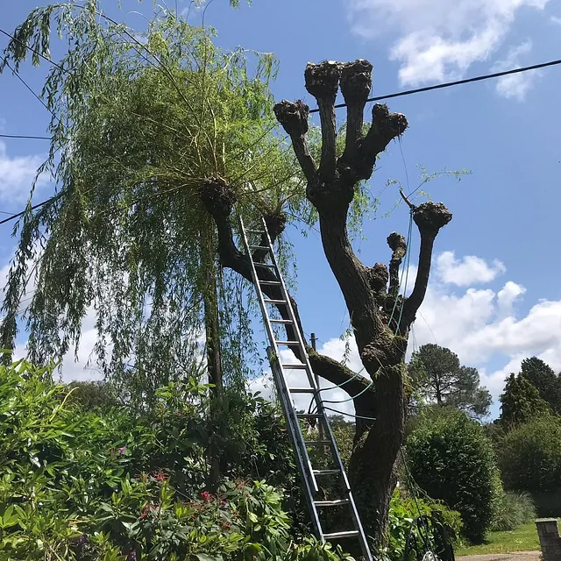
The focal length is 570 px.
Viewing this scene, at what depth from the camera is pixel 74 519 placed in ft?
8.64

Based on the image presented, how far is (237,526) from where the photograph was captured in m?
3.18

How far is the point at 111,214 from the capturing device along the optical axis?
16.9 feet

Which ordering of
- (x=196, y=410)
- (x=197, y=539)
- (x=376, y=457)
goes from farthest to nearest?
(x=376, y=457) → (x=196, y=410) → (x=197, y=539)

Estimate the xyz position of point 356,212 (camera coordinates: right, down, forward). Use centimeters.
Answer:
(87, -78, 657)

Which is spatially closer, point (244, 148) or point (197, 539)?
point (197, 539)

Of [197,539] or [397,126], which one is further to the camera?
[397,126]

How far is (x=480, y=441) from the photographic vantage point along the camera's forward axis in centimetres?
1361

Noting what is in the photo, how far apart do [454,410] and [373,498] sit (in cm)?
1098

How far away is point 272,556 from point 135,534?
86cm

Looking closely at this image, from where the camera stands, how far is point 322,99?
16.6ft

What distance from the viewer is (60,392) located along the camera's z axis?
3.23m

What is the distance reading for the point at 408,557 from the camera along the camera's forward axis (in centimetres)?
413

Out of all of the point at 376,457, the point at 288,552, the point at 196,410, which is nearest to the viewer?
the point at 288,552

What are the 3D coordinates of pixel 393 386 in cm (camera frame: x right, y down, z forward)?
(90, 85, 459)

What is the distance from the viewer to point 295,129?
516 cm

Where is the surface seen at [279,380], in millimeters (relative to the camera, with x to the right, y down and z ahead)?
(-10, 785, 4488)

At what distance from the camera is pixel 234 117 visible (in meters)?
5.61

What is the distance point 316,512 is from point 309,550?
0.44 meters

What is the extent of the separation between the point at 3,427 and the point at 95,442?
0.74 meters

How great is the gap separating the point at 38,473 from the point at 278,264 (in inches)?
142

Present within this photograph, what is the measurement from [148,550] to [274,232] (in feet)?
12.2

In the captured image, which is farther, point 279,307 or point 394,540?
point 279,307
